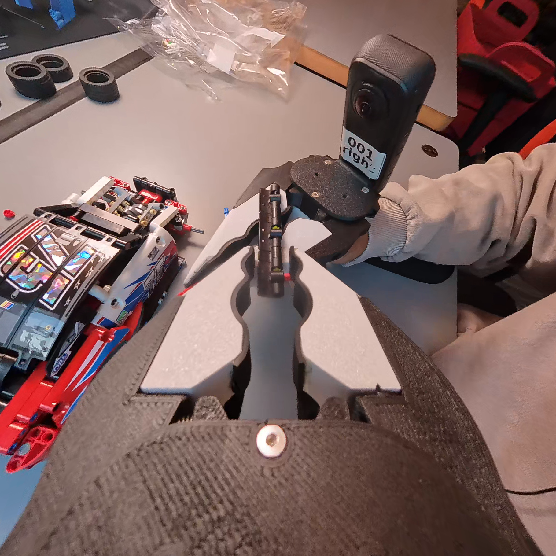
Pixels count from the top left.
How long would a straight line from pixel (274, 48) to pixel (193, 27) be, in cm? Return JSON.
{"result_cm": 14.3}
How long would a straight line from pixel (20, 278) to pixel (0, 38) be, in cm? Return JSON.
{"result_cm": 40.8}
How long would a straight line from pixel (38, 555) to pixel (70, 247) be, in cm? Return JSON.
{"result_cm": 18.8}
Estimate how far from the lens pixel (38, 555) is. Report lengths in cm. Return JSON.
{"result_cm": 3.8}
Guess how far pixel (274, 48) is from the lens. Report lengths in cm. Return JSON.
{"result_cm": 43.2}
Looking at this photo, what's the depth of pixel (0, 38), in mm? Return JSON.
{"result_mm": 313}
